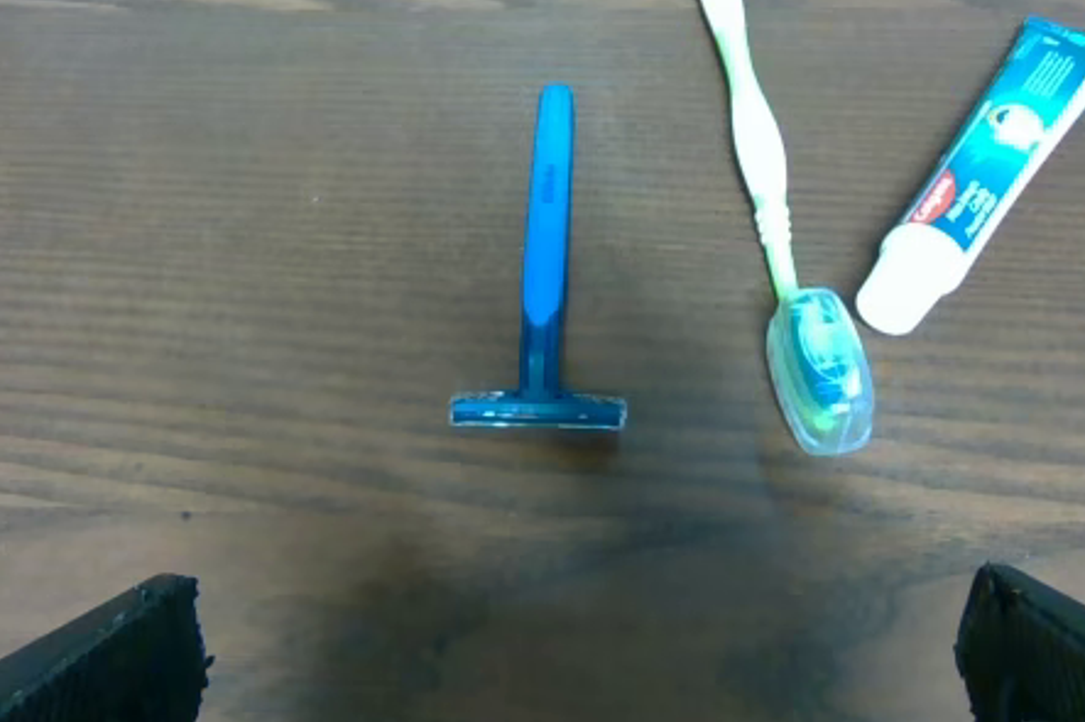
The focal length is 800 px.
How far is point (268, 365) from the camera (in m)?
0.209
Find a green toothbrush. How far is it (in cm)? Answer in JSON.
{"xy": [816, 358], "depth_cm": 18.4}
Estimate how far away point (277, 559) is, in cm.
18.4
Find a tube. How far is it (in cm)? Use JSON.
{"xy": [1061, 64], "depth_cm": 24.0}
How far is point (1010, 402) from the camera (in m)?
0.200
